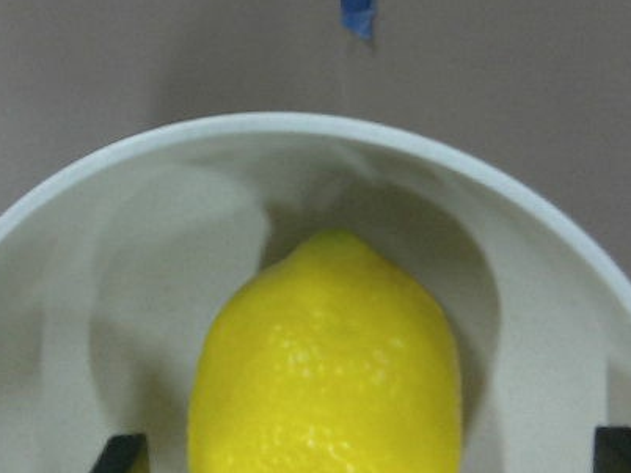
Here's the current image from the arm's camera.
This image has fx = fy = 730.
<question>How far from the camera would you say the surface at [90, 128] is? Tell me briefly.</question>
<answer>About 19.6 centimetres.</answer>
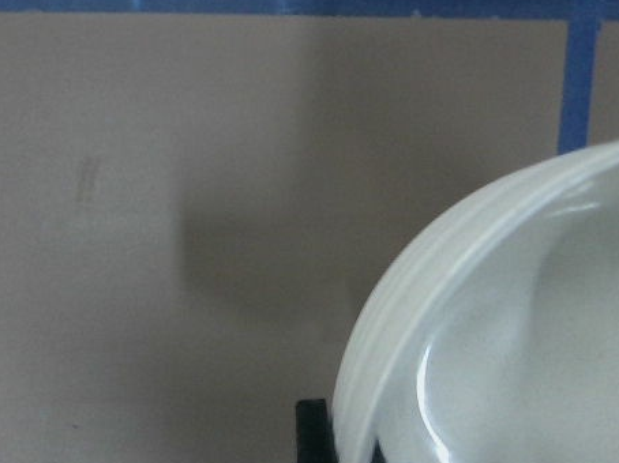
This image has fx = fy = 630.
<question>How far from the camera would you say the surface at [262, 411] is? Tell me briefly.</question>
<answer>About 21.8 centimetres.</answer>
